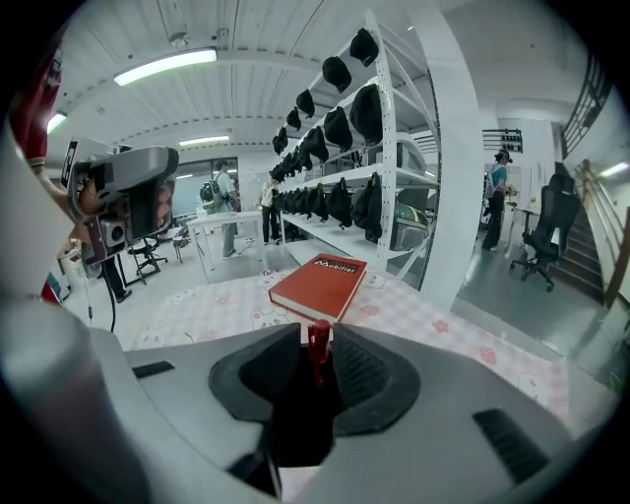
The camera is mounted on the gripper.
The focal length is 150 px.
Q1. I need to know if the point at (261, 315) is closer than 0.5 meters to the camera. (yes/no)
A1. Yes

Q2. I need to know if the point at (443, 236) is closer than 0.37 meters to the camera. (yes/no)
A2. No

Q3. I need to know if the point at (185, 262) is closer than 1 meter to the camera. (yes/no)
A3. No

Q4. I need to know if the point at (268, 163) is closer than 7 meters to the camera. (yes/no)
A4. Yes

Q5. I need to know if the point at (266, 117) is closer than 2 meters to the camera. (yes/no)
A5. No

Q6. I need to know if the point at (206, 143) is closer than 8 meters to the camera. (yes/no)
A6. Yes

